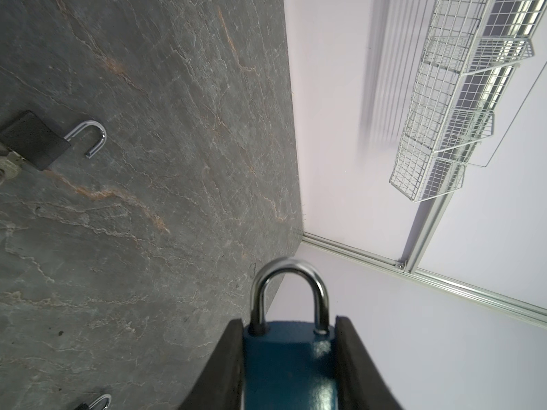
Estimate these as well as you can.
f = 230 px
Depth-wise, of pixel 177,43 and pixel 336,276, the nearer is pixel 177,43.
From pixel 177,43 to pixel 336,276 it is 0.782 meters.
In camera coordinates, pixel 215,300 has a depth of 0.461 meters.
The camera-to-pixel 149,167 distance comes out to 0.275 meters.
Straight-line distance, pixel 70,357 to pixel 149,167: 0.200 meters.
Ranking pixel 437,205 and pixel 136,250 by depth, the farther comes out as pixel 437,205.
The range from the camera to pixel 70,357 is 0.248 meters.
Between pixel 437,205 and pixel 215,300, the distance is 0.567 meters.
